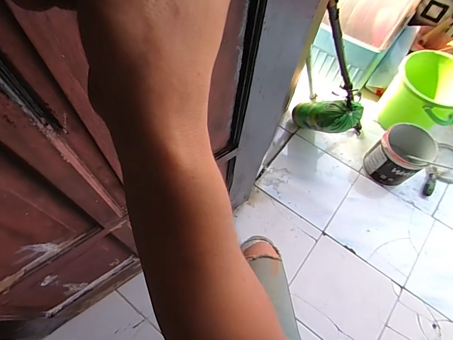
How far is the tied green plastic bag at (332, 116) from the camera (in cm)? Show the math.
Edge pixels: (291, 118), (362, 116)
True size: about 25.8 cm
Apparent size = sqrt((362 - 291)^2 + (118 - 116)^2) = 71 px
Focal length: about 300 px
Depth = focal length * true size / apparent size = 300 * 25.8 / 71 = 109.0 cm
